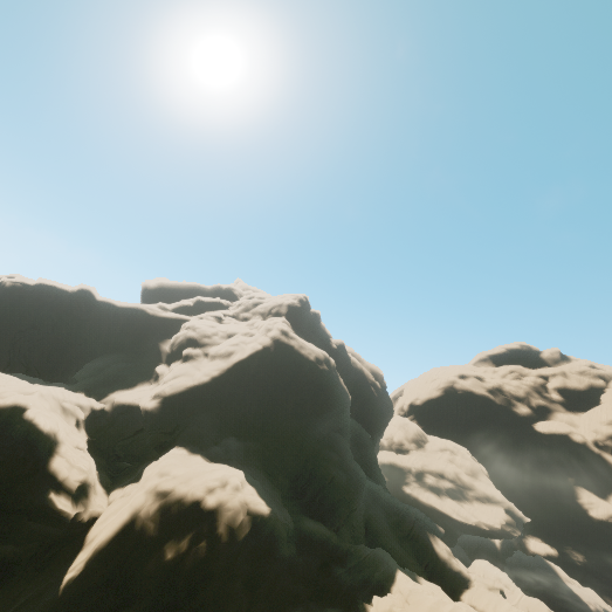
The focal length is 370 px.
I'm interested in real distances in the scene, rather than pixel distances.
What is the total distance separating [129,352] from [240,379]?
575 inches

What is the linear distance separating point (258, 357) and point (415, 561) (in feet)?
88.2

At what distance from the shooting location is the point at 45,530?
2290cm

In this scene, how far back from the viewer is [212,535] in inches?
903

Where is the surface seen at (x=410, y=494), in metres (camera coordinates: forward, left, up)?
(82.46, -21.65, -39.70)

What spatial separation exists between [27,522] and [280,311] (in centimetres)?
3616

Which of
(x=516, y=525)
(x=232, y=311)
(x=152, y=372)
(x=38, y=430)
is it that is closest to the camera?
(x=38, y=430)

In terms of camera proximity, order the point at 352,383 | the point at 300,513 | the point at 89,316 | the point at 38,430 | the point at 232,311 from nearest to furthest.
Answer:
1. the point at 38,430
2. the point at 300,513
3. the point at 89,316
4. the point at 232,311
5. the point at 352,383

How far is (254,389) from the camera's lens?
39.1 m

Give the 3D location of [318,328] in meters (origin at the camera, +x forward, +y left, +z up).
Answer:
(65.88, -2.06, -3.93)

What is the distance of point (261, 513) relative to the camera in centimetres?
2608

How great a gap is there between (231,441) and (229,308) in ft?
93.2

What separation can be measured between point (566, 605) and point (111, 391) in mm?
81629

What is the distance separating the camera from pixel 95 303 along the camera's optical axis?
4563cm

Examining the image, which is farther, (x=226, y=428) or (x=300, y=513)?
(x=226, y=428)

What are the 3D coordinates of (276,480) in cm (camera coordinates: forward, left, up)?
(3467, 275, -1575)

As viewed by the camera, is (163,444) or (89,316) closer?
(163,444)

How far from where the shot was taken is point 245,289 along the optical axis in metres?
76.6

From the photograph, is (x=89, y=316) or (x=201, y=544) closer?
(x=201, y=544)

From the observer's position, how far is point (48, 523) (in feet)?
71.5

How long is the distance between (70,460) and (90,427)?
27.5ft

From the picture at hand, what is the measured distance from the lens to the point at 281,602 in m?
25.8

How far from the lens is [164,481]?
984 inches
